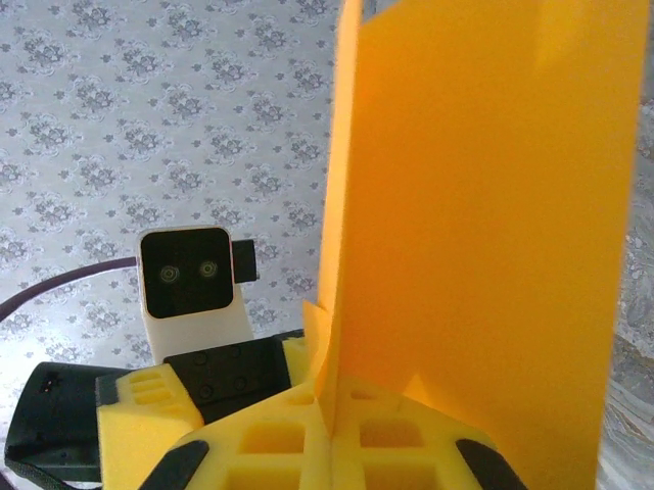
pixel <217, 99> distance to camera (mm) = 618
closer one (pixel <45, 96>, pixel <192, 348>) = pixel <192, 348>
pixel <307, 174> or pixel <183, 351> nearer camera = pixel <183, 351>
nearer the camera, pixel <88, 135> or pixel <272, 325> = pixel <88, 135>
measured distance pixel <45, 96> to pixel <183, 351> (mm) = 569
